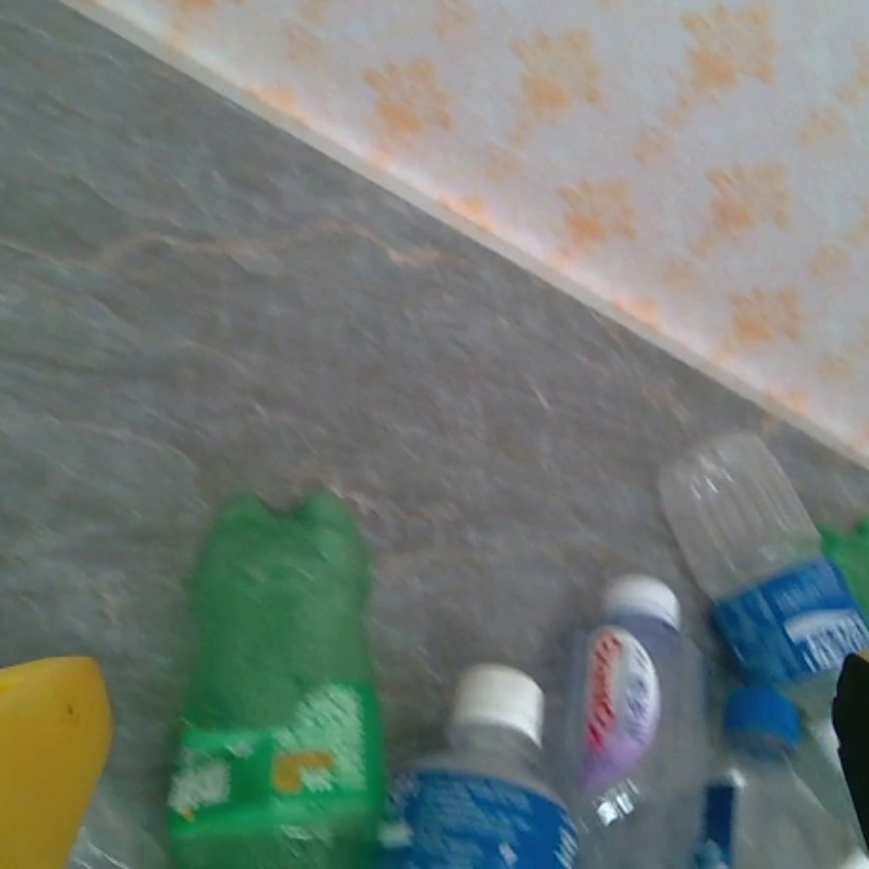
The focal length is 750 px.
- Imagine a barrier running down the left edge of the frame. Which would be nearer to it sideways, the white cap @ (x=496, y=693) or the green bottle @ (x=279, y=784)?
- The green bottle.
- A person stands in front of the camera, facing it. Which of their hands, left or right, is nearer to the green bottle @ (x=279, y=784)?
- Right.
